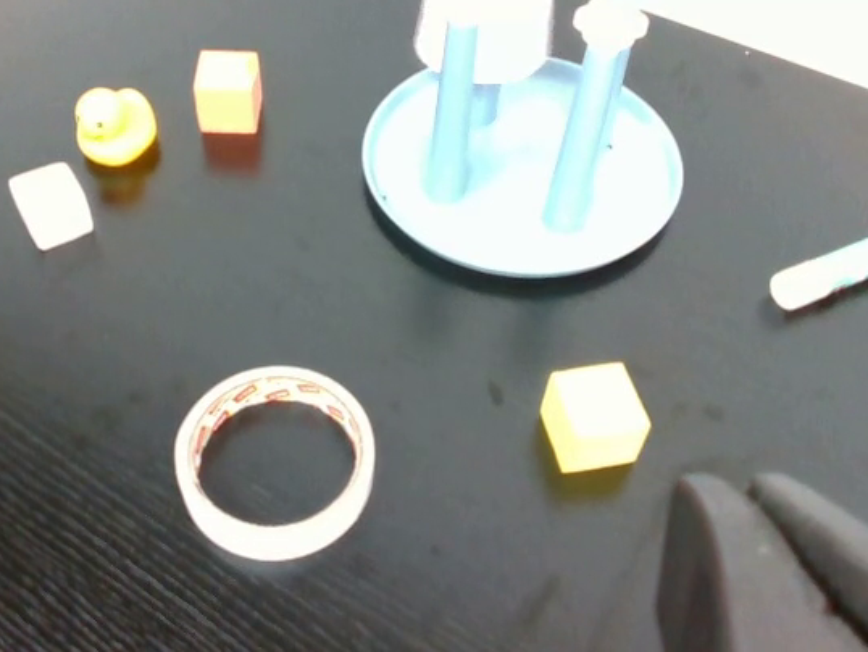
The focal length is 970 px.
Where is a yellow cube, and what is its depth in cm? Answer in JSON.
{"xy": [592, 418], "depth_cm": 43.6}
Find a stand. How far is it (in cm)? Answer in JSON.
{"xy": [521, 186], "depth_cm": 57.3}
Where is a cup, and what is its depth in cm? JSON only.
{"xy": [489, 5], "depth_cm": 51.3}
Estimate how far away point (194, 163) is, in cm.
60.8
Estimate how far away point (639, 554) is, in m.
0.432
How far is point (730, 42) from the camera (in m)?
0.661
